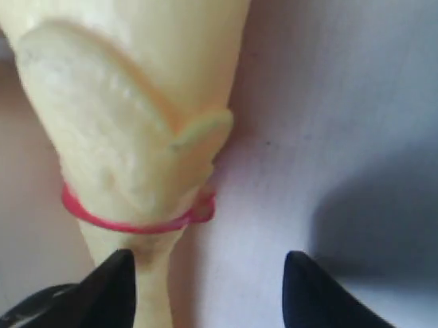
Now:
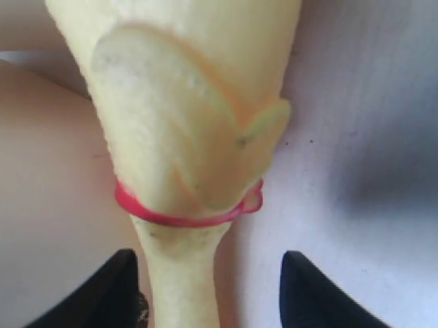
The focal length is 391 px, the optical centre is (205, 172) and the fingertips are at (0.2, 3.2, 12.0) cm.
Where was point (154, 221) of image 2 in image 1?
[96, 226]
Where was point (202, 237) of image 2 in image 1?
[149, 245]
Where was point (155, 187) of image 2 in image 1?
[92, 190]
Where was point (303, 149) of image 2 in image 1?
[259, 155]
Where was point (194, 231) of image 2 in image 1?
[138, 238]
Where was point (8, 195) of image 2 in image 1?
out of view
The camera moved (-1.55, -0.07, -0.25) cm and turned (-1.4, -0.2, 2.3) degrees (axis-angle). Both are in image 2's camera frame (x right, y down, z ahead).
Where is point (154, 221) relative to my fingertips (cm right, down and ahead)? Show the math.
Match in image 1: (96, 226)
Lens distortion: small
Without the rotation = (96, 226) rotated by (1.4, 0.2, -2.3) degrees = (100, 221)
Disparity in x = 100 − 154 = -54 px
Pixels from centre = 100 − 205 = -105 px
Depth = (focal length × move right − pixels from centre × move ahead) / disparity = (391 × (-1.55) − (-105) × (-0.25)) / (-54) = (-606.05 − 26.25) / (-54) = -632.3 / (-54) = 11.7 cm
Right of the camera = (x − centre x) × depth / focal length = (154 − 205) × 11.7 / 391 = -1.5 cm
Down from the camera = (y − centre y) × depth / focal length = (221 − 172) × 11.7 / 391 = 1.5 cm
Offset = (right, down, depth) − fingertips = (-1.5, 1.5, 11.7) − (0.2, 3.2, 12.0) = (-1.7, -1.7, -0.3) cm
Between the fingers? maybe
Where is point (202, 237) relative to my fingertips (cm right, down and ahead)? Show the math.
Match in image 1: (149, 245)
Lens distortion: small
Without the rotation = (149, 245) rotated by (1.4, 0.2, -2.3) degrees = (153, 237)
Disparity in x = 153 − 202 = -49 px
Pixels from centre = 153 − 205 = -52 px
Depth = (focal length × move right − pixels from centre × move ahead) / disparity = (391 × (-1.55) − (-52) × (-0.25)) / (-49) = (-606.05 − 13) / (-49) = -619.05 / (-49) = 12.6 cm
Right of the camera = (x − centre x) × depth / focal length = (202 − 205) × 12.6 / 391 = -0.1 cm
Down from the camera = (y − centre y) × depth / focal length = (237 − 172) × 12.6 / 391 = 2.1 cm
Offset = (right, down, depth) − fingertips = (-0.1, 2.1, 12.6) − (0.2, 3.2, 12.0) = (-0.3, -1.1, 0.6) cm
Between the fingers? maybe
